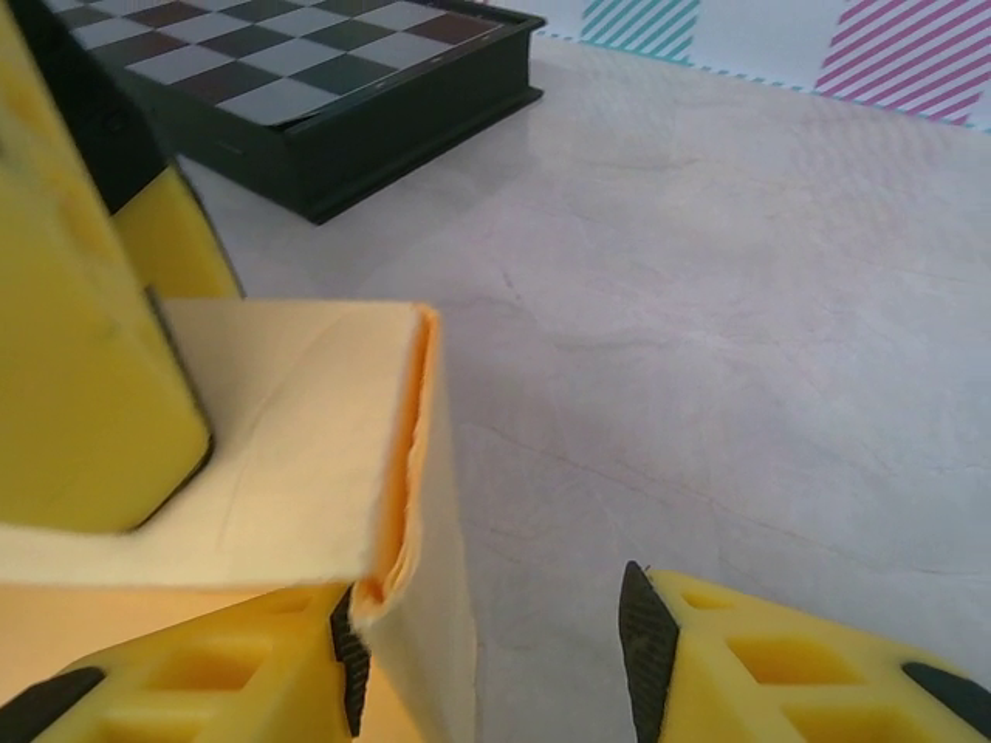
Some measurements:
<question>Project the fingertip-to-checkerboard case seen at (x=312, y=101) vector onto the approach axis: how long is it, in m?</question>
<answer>0.231 meters</answer>
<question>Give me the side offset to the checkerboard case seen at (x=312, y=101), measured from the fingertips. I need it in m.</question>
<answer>left by 0.082 meters</answer>
